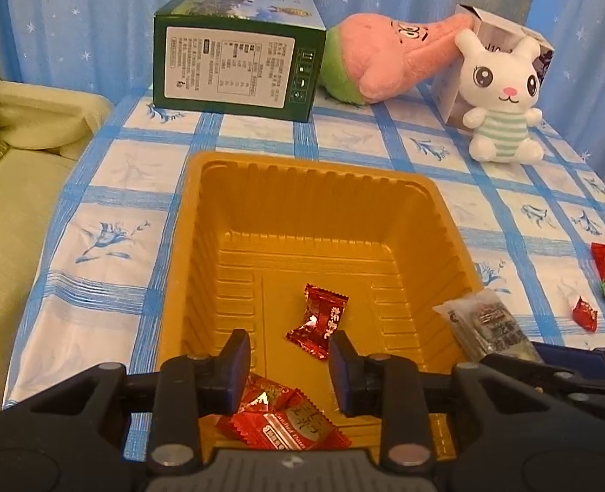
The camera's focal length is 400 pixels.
Question: How long would a straight line from the green box at (237, 56) to the white rabbit plush at (502, 99) be? Reply in plain English.
Answer: About 13.8 inches, straight-line.

Question: Find the depth of the small red candy at (585, 313). Reply in plain English.
Answer: Looks like 13.5 inches.

Question: How much depth separates the green box at (237, 56) from the pink plush at (389, 56)? Reply in plain English.
Answer: About 2.6 inches further away.

Question: how far is the spot at (449, 152) from the pink plush at (389, 56) in real life
Reply in plain English.
Answer: Around 6.2 inches.

